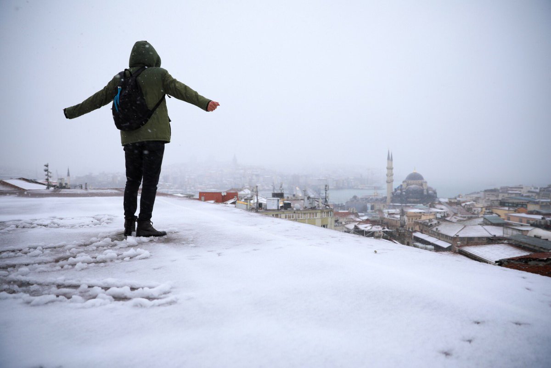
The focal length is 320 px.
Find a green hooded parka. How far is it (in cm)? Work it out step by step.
Position in the image: (151, 94)
Edges: (63, 110), (209, 99)
Size in pixels = √((209 - 63)² + (110 - 99)²) = 146 px
Actual size ≈ 125.2 cm
Depth = focal length · actual size / size in pixels = 320 · 125.2 / 146 = 274.4 cm
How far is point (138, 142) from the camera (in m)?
2.78
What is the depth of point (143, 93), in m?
2.71
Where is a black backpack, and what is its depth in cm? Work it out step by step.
Position in the image: (131, 103)
Edges: (129, 70), (131, 129)
Size in pixels = √((131 - 129)² + (129 - 70)²) = 59 px
Actual size ≈ 49.2 cm
Depth = focal length · actual size / size in pixels = 320 · 49.2 / 59 = 266.8 cm
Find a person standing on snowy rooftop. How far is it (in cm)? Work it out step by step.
Position in the image: (146, 135)
Edges: (137, 234), (149, 44)
Size in pixels = √((149 - 137)² + (234 - 44)²) = 190 px
Actual size ≈ 165.6 cm
Depth = focal length · actual size / size in pixels = 320 · 165.6 / 190 = 278.9 cm
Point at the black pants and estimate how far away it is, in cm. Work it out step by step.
Position in the image: (145, 171)
Edges: (138, 220), (146, 141)
Size in pixels = √((146 - 138)² + (220 - 141)²) = 79 px
Actual size ≈ 69.1 cm
Depth = focal length · actual size / size in pixels = 320 · 69.1 / 79 = 279.9 cm
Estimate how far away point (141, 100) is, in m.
2.68
